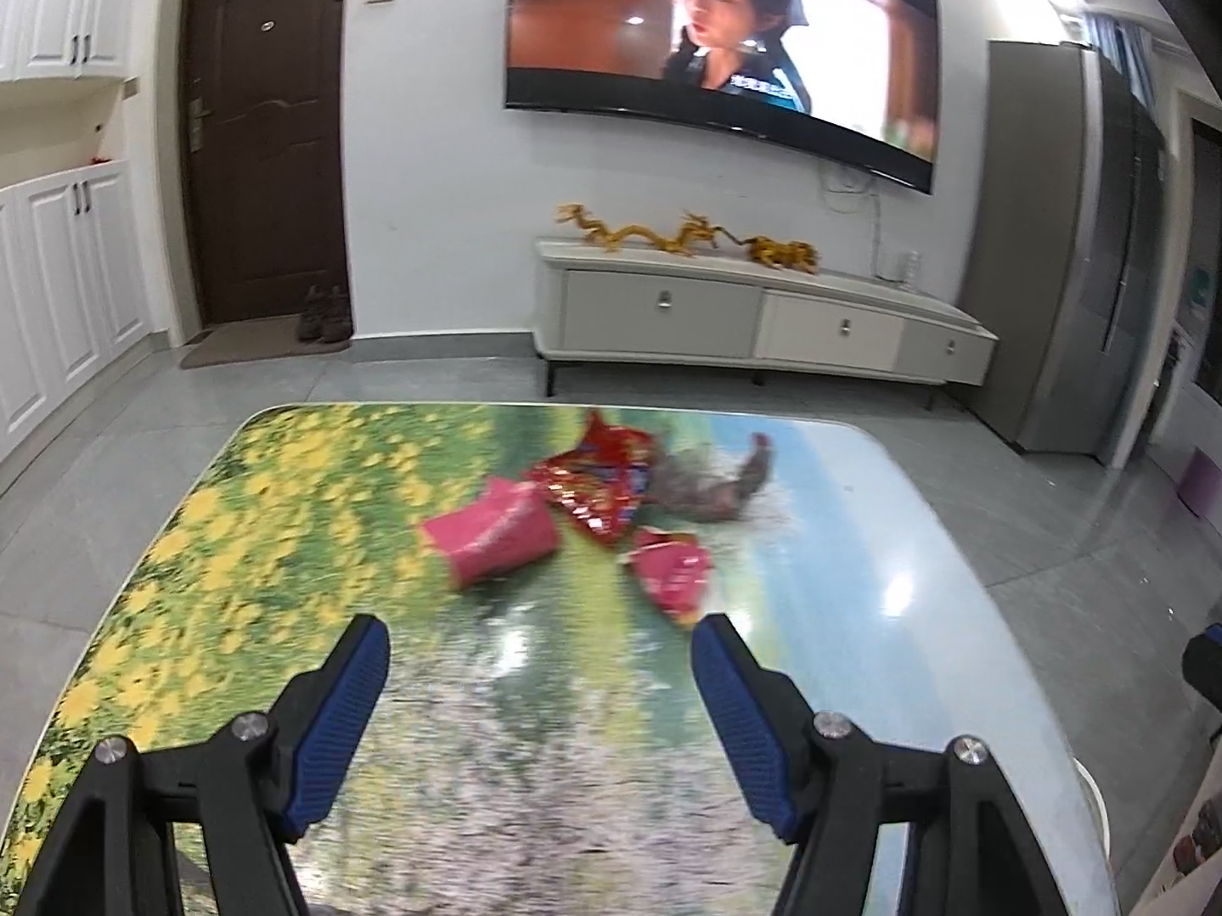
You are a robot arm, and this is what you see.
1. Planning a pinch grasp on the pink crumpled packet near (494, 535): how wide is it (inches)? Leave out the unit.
1.7
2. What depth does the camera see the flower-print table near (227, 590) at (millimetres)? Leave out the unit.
260
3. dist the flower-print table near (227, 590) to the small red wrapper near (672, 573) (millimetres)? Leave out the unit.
250
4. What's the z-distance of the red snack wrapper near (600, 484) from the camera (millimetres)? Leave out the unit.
322
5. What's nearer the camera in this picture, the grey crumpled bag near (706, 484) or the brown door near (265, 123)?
grey crumpled bag
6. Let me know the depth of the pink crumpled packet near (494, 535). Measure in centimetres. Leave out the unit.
26.2
